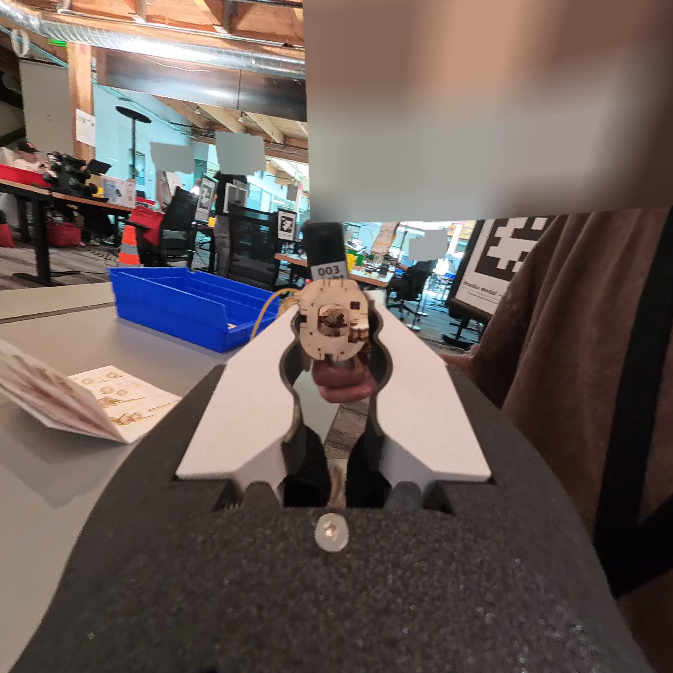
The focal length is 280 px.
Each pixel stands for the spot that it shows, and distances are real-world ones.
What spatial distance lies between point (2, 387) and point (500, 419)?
39.5cm

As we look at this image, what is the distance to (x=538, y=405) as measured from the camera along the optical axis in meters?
0.241

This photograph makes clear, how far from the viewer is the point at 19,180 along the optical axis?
85.38 inches

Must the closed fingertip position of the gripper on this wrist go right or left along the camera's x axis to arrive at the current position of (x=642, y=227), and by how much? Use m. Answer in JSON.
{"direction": "right", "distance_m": 0.217}

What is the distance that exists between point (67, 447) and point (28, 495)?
0.184 ft

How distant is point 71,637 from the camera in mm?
40

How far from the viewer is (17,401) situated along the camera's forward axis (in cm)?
24.4

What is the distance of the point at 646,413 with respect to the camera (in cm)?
15.8

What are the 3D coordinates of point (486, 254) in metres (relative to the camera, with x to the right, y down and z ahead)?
(0.310, -0.170, 0.582)

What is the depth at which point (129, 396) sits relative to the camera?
37.1 centimetres

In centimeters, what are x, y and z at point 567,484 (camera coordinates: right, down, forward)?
(16.5, 10.6, 20.2)

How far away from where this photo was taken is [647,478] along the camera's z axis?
0.153 m

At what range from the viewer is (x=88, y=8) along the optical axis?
3747mm

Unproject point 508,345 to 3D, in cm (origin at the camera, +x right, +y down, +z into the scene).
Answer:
(20.8, 1.0, 34.0)

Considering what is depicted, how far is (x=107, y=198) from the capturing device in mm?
2438

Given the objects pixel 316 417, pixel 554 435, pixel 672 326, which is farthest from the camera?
pixel 316 417

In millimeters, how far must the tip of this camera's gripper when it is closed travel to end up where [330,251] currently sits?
174

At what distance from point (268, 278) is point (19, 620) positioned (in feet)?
7.379

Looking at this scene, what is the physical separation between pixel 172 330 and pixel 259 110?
476.7 cm

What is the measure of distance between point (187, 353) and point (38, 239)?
9.317 ft

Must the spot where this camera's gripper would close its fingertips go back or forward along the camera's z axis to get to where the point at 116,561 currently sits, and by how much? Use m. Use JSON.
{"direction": "back", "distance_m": 0.103}

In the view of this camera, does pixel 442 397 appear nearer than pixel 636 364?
Yes

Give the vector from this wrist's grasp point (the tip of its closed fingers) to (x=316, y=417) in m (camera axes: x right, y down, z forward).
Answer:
(-0.030, 0.137, 0.273)

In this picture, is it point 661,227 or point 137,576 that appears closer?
point 137,576

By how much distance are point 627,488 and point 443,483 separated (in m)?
0.180

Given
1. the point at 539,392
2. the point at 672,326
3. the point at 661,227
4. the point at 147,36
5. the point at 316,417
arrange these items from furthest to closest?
the point at 147,36
the point at 316,417
the point at 539,392
the point at 661,227
the point at 672,326

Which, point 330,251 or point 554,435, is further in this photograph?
point 330,251
